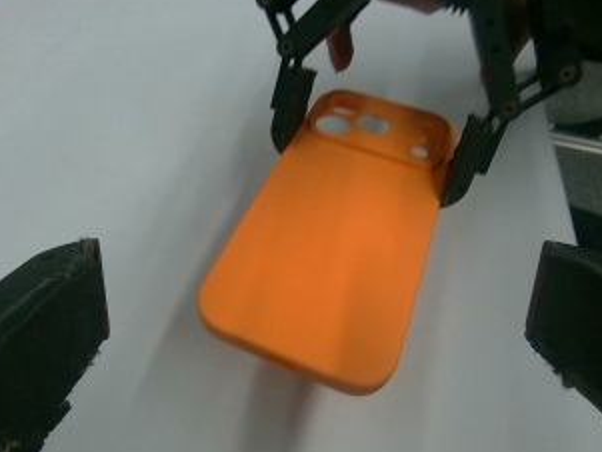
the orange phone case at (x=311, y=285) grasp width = 7.3cm.
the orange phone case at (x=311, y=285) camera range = 16.3cm.
